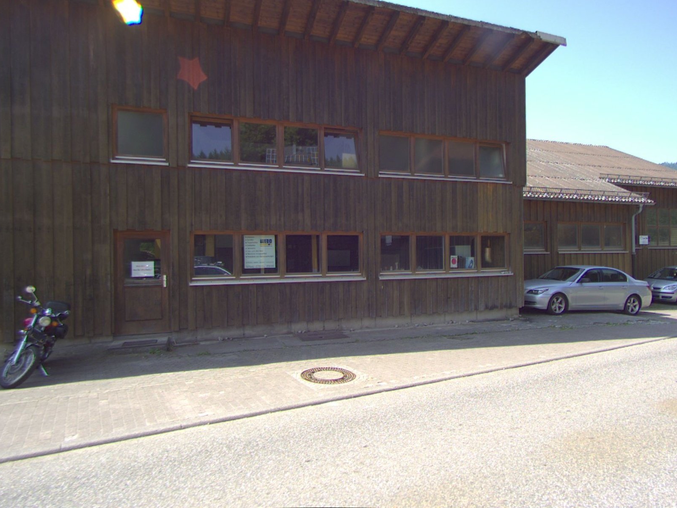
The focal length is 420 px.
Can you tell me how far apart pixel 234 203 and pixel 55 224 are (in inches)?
133

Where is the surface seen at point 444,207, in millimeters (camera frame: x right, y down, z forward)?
(2718, -1160, 10834)

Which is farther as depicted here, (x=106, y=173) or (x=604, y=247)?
(x=604, y=247)

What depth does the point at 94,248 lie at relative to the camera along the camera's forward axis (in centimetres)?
807

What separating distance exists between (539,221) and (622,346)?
26.7 ft

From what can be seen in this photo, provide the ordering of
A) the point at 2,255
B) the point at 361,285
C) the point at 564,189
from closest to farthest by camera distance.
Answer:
the point at 2,255 < the point at 361,285 < the point at 564,189

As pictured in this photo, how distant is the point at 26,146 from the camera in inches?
301

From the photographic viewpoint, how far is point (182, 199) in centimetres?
865

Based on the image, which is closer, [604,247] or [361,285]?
[361,285]

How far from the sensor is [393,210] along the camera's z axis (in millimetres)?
10369

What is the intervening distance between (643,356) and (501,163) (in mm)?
6112

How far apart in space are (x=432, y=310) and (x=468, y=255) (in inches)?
71.0

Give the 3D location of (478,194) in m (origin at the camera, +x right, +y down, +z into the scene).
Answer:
(3.77, -1.52, 11.29)

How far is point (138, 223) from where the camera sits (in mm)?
8324

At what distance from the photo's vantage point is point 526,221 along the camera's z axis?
53.5 ft

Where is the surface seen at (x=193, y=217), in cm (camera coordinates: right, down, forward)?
(-306, -73, 873)

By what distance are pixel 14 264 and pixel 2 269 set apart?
20 centimetres

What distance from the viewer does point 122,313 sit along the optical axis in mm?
8371

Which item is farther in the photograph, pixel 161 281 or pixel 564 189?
pixel 564 189

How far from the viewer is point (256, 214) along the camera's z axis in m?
9.19

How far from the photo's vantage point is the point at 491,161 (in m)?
12.0

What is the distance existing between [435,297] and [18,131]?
9.57 meters

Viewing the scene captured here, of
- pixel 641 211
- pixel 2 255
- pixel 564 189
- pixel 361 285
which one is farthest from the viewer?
pixel 641 211
